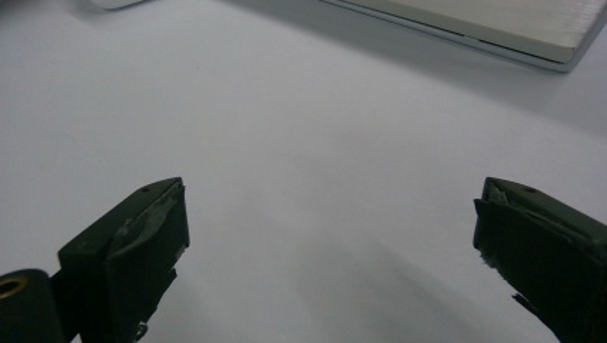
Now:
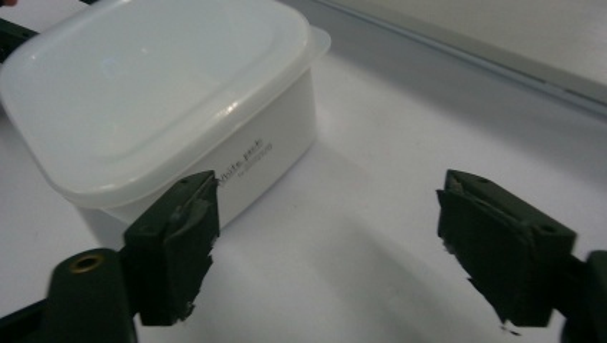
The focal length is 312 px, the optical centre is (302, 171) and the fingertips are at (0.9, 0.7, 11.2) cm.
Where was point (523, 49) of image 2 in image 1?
[446, 11]
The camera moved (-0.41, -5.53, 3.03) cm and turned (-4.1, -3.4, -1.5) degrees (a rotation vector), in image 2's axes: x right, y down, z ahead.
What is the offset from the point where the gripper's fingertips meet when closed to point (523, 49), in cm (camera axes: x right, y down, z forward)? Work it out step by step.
In image 1: (446, 11)
Lens distortion: small
Without the rotation = (446, 11) rotated by (4.1, 3.4, 1.5) degrees = (481, -20)
Shift in y = -20 - 49 = -69 px
Pixels from centre = -20 - 171 = -191 px
Depth = (focal length * move down - pixels from centre * move ahead) / shift = (312 * (-5.53) - (-191) * 3.03) / (-69) = (-1725.36 - (-578.73)) / (-69) = -1146.63 / (-69) = 16.6 cm
Right of the camera = (x - centre x) * depth / focal length = (523 - 302) * 16.6 / 312 = 11.8 cm
Down from the camera = (y - centre y) * depth / focal length = (49 - 171) * 16.6 / 312 = -6.5 cm
Offset = (right, down, depth) - fingertips = (11.8, -6.5, 16.6) - (0.9, 0.7, 11.2) = (10.9, -7.2, 5.4) cm
Between the fingers? no
